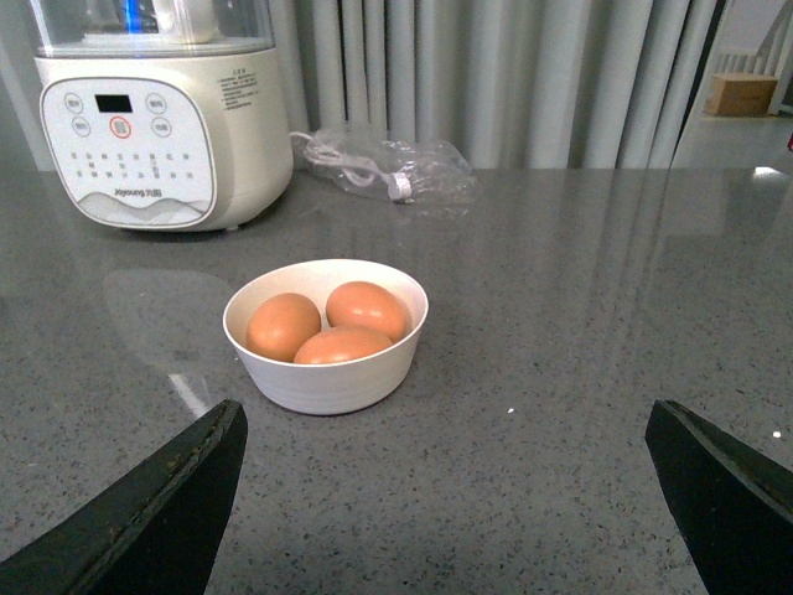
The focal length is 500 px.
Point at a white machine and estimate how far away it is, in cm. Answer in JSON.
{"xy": [164, 112], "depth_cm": 40.0}
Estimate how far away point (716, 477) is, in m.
0.080
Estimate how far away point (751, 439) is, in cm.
25.4
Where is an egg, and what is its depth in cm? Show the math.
Location: (367, 304)
Opposite edges: (328, 298), (408, 318)
Size in the image = √((408 − 328)² + (318 − 298)²) = 82 px
Physical size ≈ 5.1 cm
Distance from the camera = focal length × physical size ÷ size in the image = 500 × 5.1 ÷ 82 = 31.1 cm
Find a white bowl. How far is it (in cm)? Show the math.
Location: (328, 389)
Opposite edges: (228, 337), (418, 337)
Size in the image = 418 − 228 = 190 px
Physical size ≈ 10.3 cm
Distance from the camera = focal length × physical size ÷ size in the image = 500 × 10.3 ÷ 190 = 27.1 cm
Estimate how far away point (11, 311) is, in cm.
37.1
